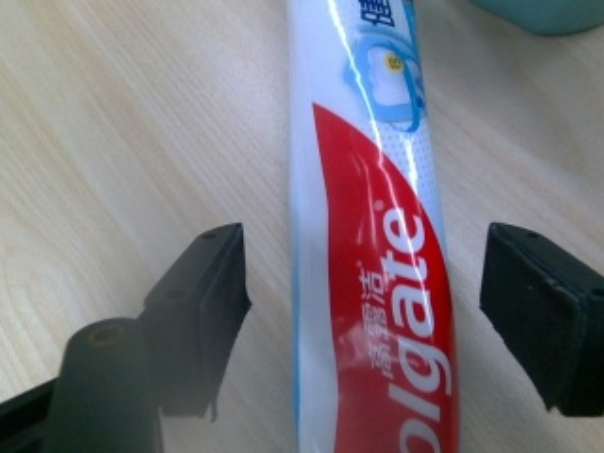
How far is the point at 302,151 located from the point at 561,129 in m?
0.092

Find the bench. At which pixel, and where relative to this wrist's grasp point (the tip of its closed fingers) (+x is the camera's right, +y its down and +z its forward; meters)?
(50,142), offset (-0.111, -0.038, 0.048)

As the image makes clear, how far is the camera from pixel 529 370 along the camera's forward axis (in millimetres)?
78

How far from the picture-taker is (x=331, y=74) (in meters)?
0.110

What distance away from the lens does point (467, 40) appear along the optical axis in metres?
0.144

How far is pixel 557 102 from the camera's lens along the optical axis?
0.135 m

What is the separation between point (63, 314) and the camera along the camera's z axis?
14.6 centimetres

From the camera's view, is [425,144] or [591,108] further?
[591,108]

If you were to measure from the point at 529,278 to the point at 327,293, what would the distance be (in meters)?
0.047

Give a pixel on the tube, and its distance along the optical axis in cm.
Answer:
(372,263), 9.9 cm

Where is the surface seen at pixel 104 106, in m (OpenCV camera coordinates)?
(-0.074, -0.045, 0.160)

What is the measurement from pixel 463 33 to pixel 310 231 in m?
0.098

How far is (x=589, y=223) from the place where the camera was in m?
0.127

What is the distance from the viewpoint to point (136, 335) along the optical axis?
0.214ft

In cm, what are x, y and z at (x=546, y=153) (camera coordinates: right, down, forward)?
(8.3, -2.5, 13.3)

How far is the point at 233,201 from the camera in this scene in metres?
0.145

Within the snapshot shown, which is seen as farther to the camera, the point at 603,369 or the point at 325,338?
the point at 325,338

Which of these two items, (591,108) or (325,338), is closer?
(325,338)
